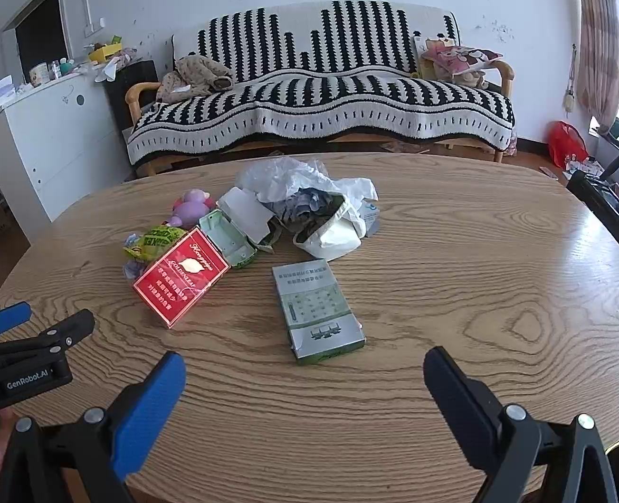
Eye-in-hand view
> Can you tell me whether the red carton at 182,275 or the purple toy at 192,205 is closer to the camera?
the red carton
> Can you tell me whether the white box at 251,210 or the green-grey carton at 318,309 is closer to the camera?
the green-grey carton
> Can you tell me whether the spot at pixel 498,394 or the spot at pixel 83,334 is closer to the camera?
the spot at pixel 83,334
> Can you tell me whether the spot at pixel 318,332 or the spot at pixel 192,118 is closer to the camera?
the spot at pixel 318,332
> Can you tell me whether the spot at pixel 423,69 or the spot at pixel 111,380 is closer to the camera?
the spot at pixel 111,380
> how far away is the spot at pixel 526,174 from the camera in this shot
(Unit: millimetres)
445 millimeters
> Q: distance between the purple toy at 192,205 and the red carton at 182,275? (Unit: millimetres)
136 millimeters
